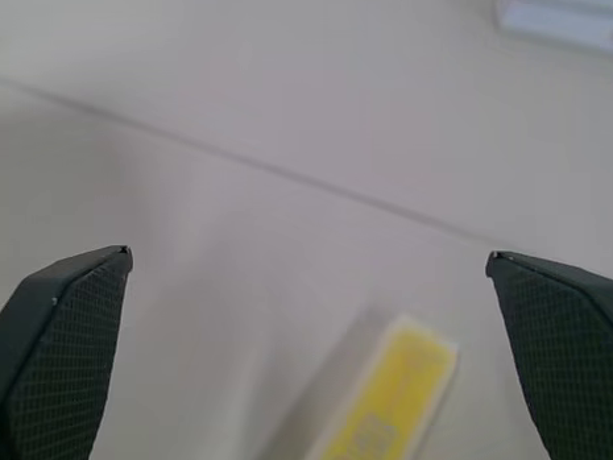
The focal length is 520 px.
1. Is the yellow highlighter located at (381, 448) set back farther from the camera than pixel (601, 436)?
Yes.
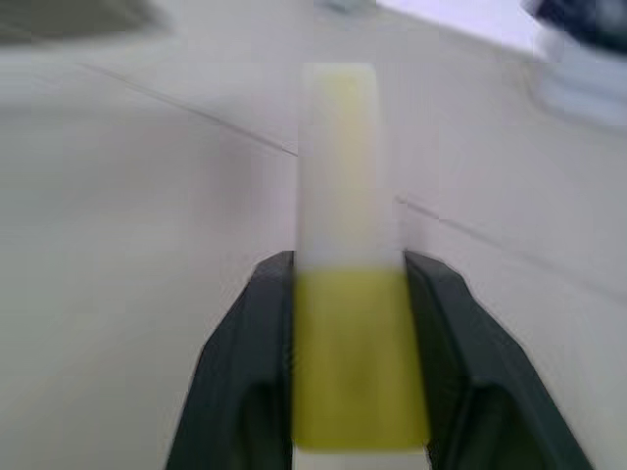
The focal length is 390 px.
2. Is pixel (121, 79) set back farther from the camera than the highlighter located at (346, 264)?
Yes.
